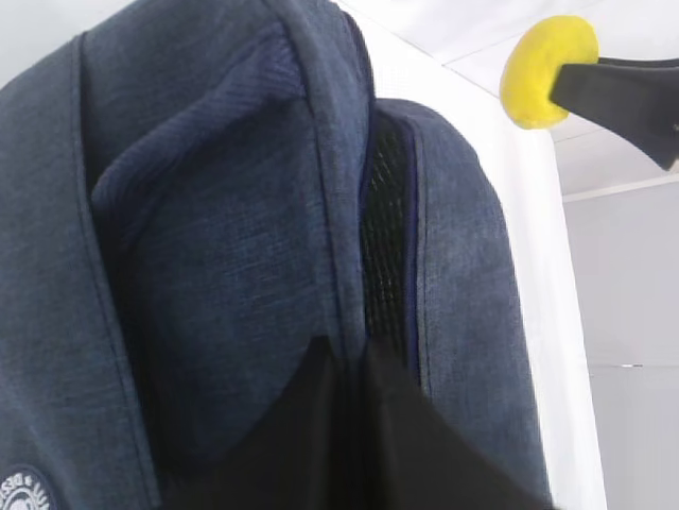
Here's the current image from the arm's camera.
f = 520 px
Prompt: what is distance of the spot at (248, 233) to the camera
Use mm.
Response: 108 mm.

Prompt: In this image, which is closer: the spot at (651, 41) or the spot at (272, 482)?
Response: The spot at (272, 482).

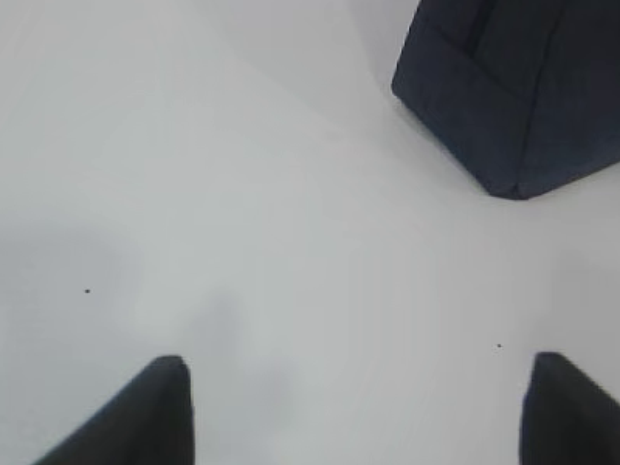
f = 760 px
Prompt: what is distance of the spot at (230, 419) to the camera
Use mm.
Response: 376 mm.

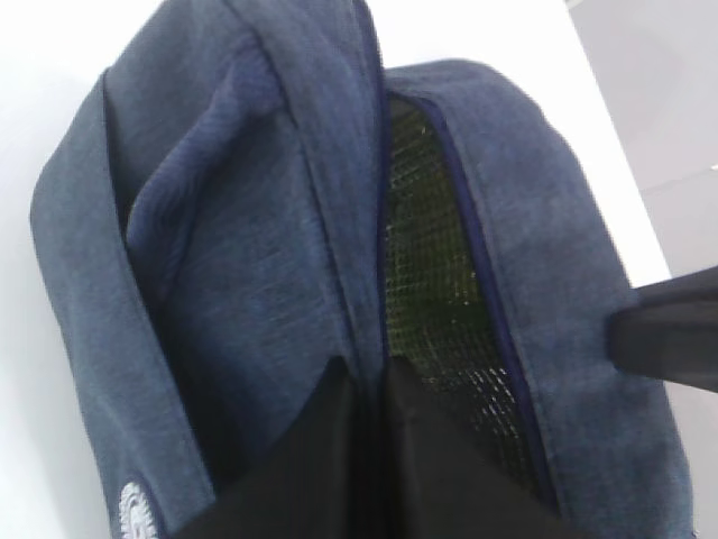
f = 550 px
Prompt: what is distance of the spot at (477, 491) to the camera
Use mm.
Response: 71 mm.

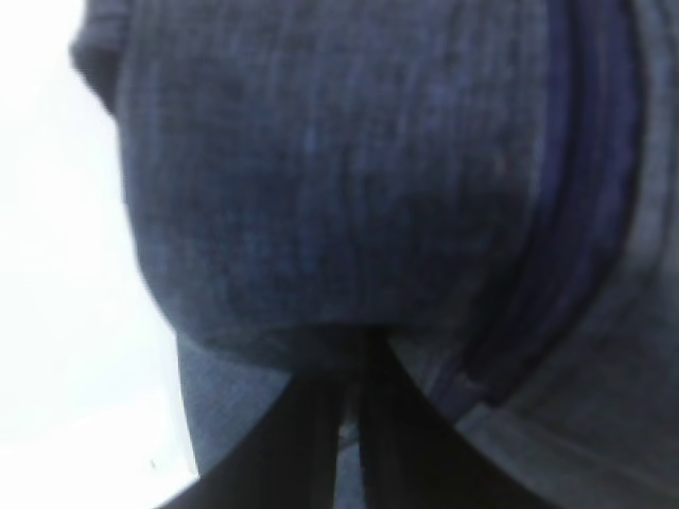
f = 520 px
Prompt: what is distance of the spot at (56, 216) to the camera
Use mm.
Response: 249 mm.

